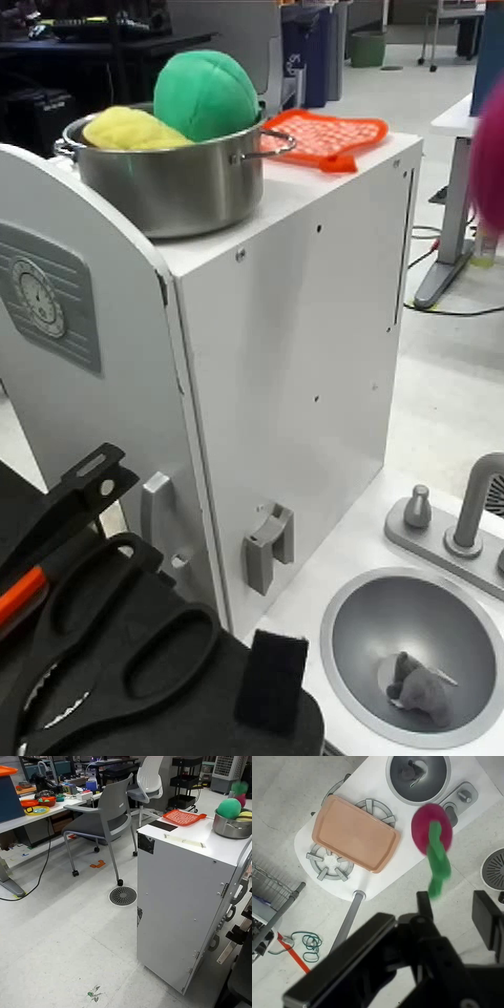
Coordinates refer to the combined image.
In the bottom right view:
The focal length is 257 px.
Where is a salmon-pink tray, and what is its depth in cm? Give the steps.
Location: (356, 833)
Edge pixels: (317, 814), (392, 856)
Size in the image = sqrt((392 - 317)**2 + (856 - 814)**2) = 86 px
True size ~ 22.7 cm
Depth = focal length * true size / size in the image = 257 * 22.7 / 86 = 67.8 cm
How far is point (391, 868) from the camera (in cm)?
76.2
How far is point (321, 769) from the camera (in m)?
1.076
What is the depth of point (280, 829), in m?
1.204
